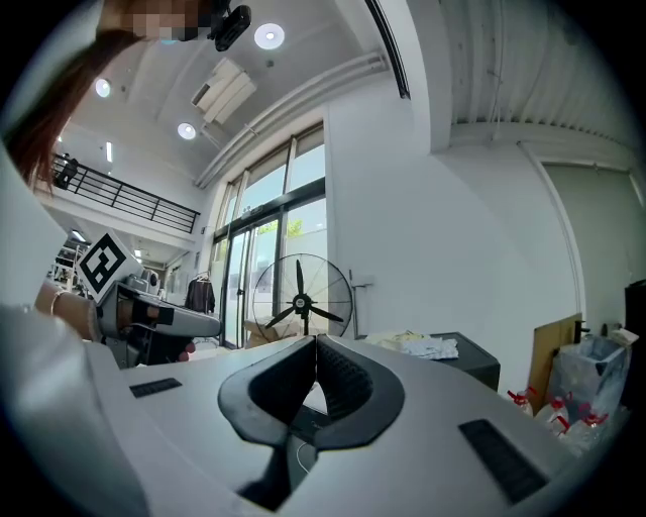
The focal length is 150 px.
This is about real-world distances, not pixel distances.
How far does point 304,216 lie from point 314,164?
98.1 cm

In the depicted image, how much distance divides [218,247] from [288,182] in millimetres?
2487

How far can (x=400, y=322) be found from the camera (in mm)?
1011

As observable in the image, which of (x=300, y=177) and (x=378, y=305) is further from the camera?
(x=300, y=177)

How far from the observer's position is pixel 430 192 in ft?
3.52

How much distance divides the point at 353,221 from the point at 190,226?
4.86 metres

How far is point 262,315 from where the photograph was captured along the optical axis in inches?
83.89

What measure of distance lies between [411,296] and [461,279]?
39.5 cm

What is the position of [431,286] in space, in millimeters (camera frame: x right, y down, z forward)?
(806, 187, 955)

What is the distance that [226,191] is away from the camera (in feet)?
12.75

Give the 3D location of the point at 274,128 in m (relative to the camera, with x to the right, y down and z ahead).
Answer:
(-0.996, -2.855, 2.628)

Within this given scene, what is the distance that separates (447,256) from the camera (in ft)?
3.06

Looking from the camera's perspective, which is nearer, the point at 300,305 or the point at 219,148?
the point at 300,305

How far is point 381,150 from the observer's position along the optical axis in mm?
1376

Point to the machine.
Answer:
[465, 359]

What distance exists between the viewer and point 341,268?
1.35 m

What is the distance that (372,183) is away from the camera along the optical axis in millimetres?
1356

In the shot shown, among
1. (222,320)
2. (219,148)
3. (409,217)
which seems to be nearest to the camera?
(409,217)
